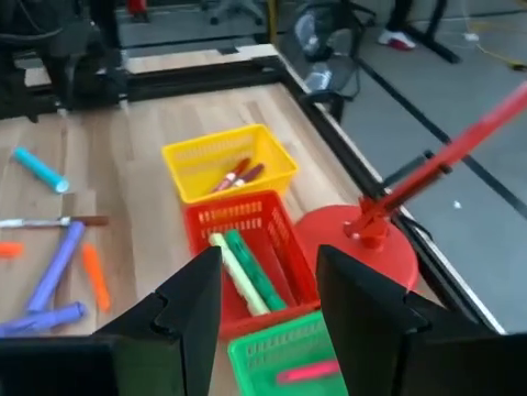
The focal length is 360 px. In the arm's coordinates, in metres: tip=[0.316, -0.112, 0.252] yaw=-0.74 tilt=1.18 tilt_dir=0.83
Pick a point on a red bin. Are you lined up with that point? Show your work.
Red bin: at (272, 241)
Spot straight below the gripper: below the image
Offset right in the image ≈ 0.028 m
Offset up in the image ≈ 0.212 m
Image right, in the arm's axes = (cos(yaw), sin(yaw)) = (cos(-0.74), sin(-0.74)) = (0.738, -0.674)
Image up, in the arm's axes = (-sin(yaw), cos(yaw)) = (0.674, 0.738)
Move = offset right × image right + offset up × image up = 0.028 × (0.738, -0.674) + 0.212 × (0.674, 0.738) = (0.164, 0.138) m
Target = tip + move = (0.316, -0.112) + (0.164, 0.138) = (0.480, 0.026) m
Length of the move = √(0.164² + 0.138²) = 0.214 m
Lined up (within 0.02 m)? 0.214 ≥ 0.02, so no
